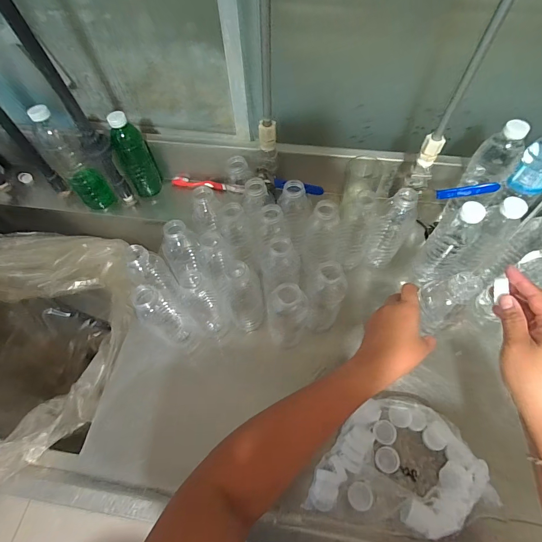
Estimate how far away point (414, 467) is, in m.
0.43
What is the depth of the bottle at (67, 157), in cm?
64.6
